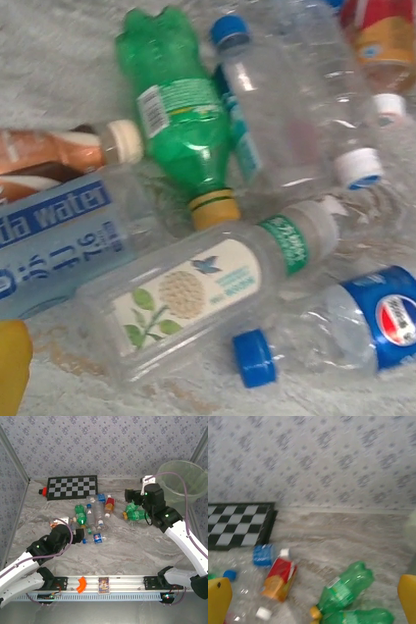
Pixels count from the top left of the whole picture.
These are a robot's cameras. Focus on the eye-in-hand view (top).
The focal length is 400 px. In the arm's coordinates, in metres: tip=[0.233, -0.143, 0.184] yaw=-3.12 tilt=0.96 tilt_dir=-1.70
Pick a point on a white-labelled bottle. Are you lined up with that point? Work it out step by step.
White-labelled bottle: pixel (198, 298)
Spot straight below the gripper: (169, 381)
Gap right in the image ≈ 0.008 m
Gap up in the image ≈ 0.035 m
Image right, in the arm's axes = (cos(yaw), sin(yaw)) = (cos(-3.12), sin(-3.12)) = (-1.000, -0.022)
Image up, in the arm's axes = (-sin(yaw), cos(yaw)) = (0.022, -1.000)
Move = gap right * image right + gap up * image up = 0.008 * (-1.000, -0.022) + 0.035 * (0.022, -1.000) = (-0.007, -0.035) m
Goal = tip + move = (0.233, -0.143) + (-0.007, -0.035) = (0.226, -0.178) m
Length of the move = sqrt((-0.007)^2 + (-0.035)^2) = 0.036 m
Lined up (within 0.02 m)? 0.036 >= 0.02, so no
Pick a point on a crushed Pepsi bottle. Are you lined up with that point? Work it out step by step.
Crushed Pepsi bottle: pixel (371, 318)
Spot straight below the gripper: (169, 381)
Gap right in the image ≈ 0.104 m
Gap up in the image ≈ 0.030 m
Image right, in the arm's axes = (cos(yaw), sin(yaw)) = (cos(-3.12), sin(-3.12)) = (-1.000, -0.022)
Image up, in the arm's axes = (-sin(yaw), cos(yaw)) = (0.022, -1.000)
Move = gap right * image right + gap up * image up = 0.104 * (-1.000, -0.022) + 0.030 * (0.022, -1.000) = (-0.103, -0.032) m
Goal = tip + move = (0.233, -0.143) + (-0.103, -0.032) = (0.130, -0.175) m
Length of the move = sqrt((-0.103)^2 + (-0.032)^2) = 0.108 m
Lined up (within 0.02 m)? 0.108 >= 0.02, so no
